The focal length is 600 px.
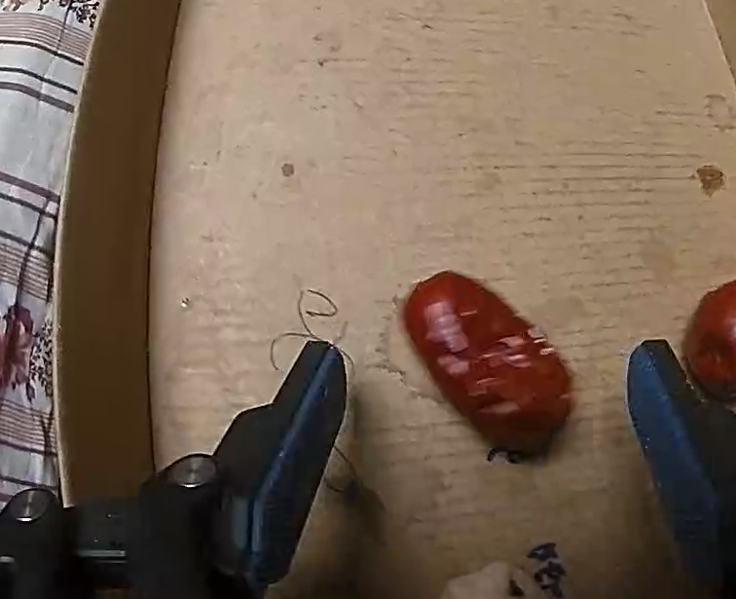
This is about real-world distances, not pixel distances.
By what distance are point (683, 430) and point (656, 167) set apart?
0.108 meters

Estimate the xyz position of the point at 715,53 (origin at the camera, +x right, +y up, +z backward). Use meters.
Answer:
(0.125, 0.088, -0.178)

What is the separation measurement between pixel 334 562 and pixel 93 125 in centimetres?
11.8

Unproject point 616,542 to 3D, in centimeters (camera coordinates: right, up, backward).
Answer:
(6.2, -6.7, -14.1)

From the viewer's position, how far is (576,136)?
16.6 centimetres

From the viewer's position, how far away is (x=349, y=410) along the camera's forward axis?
148 millimetres

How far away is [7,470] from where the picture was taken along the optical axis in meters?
0.354

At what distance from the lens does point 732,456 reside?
0.078m

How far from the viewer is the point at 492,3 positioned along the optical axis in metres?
0.175

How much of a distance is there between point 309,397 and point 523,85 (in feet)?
0.385

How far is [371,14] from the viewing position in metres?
0.172

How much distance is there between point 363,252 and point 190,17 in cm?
9.5

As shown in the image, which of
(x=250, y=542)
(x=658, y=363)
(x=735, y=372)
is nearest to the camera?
(x=250, y=542)

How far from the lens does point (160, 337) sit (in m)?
0.151

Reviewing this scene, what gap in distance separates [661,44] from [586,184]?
6.8 cm

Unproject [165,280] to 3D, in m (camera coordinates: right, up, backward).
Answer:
(-0.054, 0.004, -0.154)

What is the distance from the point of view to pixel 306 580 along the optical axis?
0.139m

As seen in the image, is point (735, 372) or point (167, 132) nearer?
point (735, 372)

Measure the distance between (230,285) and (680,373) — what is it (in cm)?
10.8

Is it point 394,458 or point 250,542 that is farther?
point 394,458

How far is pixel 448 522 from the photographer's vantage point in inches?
5.61

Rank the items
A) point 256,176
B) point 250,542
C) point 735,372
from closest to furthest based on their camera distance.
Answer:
1. point 250,542
2. point 735,372
3. point 256,176

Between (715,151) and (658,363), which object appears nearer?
(658,363)
